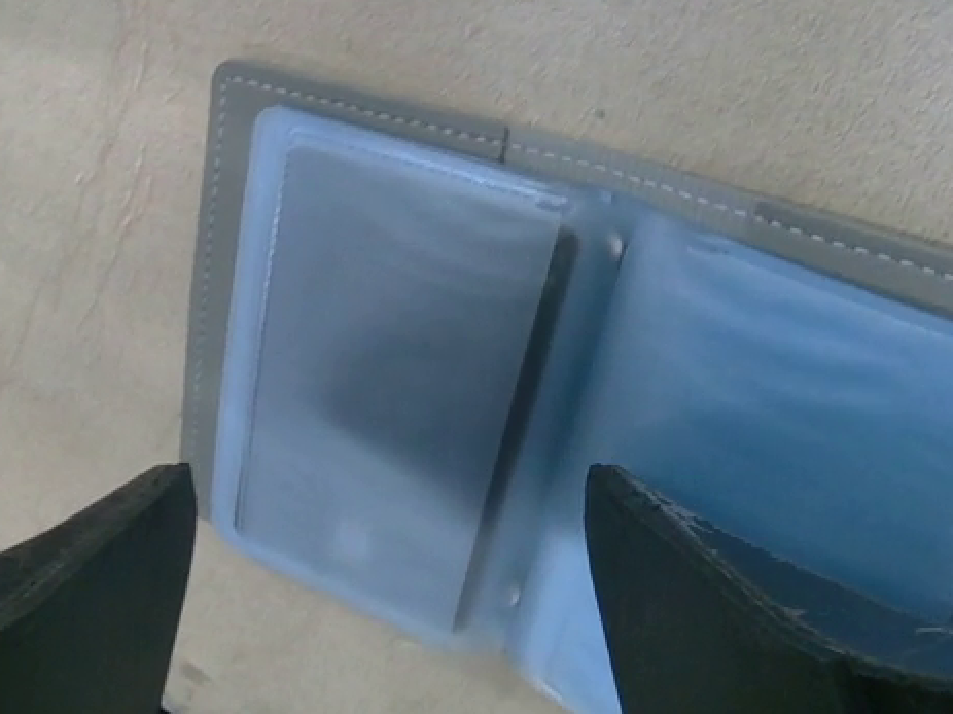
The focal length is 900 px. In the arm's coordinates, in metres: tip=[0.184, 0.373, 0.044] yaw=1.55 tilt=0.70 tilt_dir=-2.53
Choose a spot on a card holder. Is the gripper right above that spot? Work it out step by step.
Card holder: pixel (486, 326)
Going straight down, the gripper lands at: (438, 452)
Offset right in the image ≈ 0.009 m
Offset up in the image ≈ 0.025 m
Image right, in the arm's axes = (cos(yaw), sin(yaw)) = (cos(1.55), sin(1.55)) = (0.021, 1.000)
Image up, in the arm's axes = (-sin(yaw), cos(yaw)) = (-1.000, 0.021)
Move = offset right × image right + offset up × image up = 0.009 × (0.021, 1.000) + 0.025 × (-1.000, 0.021) = (-0.025, 0.010) m
Target = tip + move = (0.184, 0.373) + (-0.025, 0.010) = (0.159, 0.383) m
Distance to move = √((-0.025)² + 0.010²) = 0.027 m
Lined up (within 0.02 m)? 0.027 ≥ 0.02, so no
